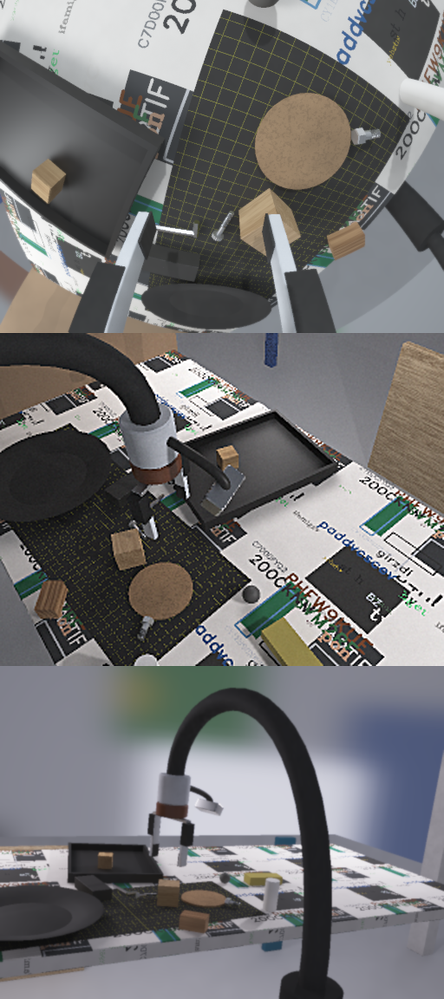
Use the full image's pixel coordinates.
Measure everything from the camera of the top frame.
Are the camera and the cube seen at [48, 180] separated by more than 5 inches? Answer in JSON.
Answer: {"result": true}
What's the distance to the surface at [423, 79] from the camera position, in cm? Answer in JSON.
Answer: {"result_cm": 14.2}
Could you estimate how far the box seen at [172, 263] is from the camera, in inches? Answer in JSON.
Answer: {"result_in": 9.7}
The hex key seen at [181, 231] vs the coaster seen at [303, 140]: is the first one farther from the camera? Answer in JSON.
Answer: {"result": true}
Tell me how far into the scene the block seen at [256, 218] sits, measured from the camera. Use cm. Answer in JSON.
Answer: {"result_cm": 19.5}
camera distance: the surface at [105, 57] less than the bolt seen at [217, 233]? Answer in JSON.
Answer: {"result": true}
